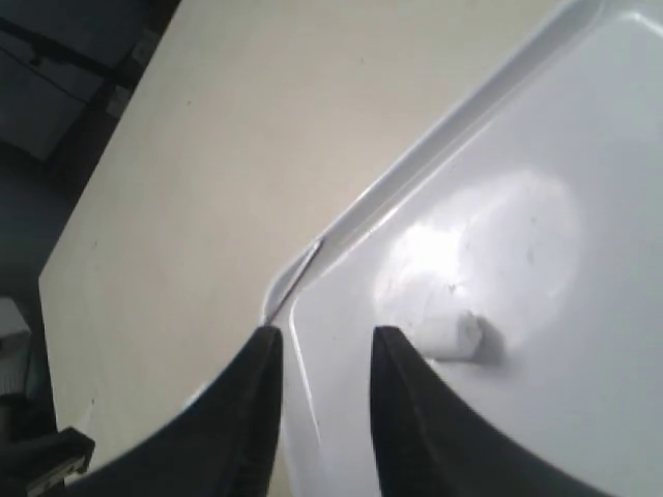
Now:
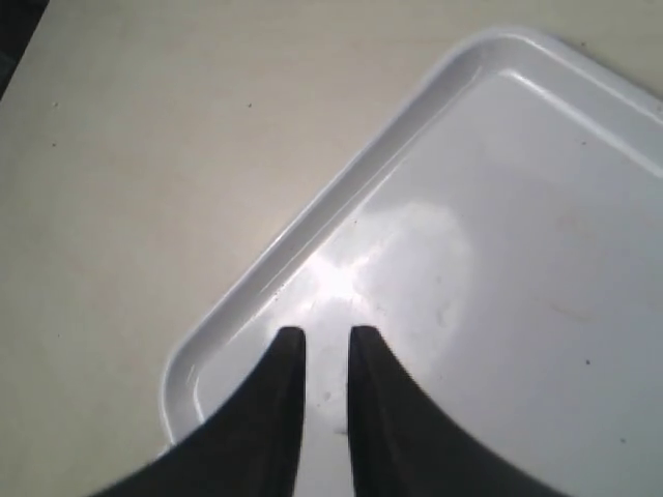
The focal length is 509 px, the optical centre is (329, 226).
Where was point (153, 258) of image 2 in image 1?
[263, 199]
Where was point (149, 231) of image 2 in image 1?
[262, 175]
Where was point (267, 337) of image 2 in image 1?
[358, 271]
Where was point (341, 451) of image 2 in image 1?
hidden
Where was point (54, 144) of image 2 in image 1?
[187, 99]
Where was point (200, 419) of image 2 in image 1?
[293, 341]
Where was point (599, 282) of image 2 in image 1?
out of view
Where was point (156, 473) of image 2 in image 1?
on the gripper
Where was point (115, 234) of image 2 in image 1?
[233, 178]
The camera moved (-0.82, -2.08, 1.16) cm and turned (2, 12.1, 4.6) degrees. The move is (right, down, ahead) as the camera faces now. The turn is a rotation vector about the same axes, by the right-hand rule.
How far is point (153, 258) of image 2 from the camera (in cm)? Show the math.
In image 1: (263, 199)
Lens distortion: small
Without the rotation = (263, 199) rotated by (-2, -12.1, -4.6) degrees = (148, 226)
Disparity in y = 226 - 258 = -32 px
Pixels from centre = 226 - 226 = 0 px
Depth = (focal length · move down - pixels from centre · move ahead) / disparity = (509 · (-2.08) - 0 · 1.16) / (-32) = (-1058.72 - 0) / (-32) = -1058.72 / (-32) = 33.1 cm
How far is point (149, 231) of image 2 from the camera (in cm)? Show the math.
In image 1: (262, 175)
Lens distortion: small
Without the rotation = (262, 175) rotated by (-2, -12.1, -4.6) degrees = (145, 201)
Disparity in y = 201 - 231 = -30 px
Pixels from centre = 201 - 226 = -25 px
Depth = (focal length · move down - pixels from centre · move ahead) / disparity = (509 · (-2.08) - (-25) · 1.16) / (-30) = (-1058.72 - (-29)) / (-30) = -1029.72 / (-30) = 34.3 cm
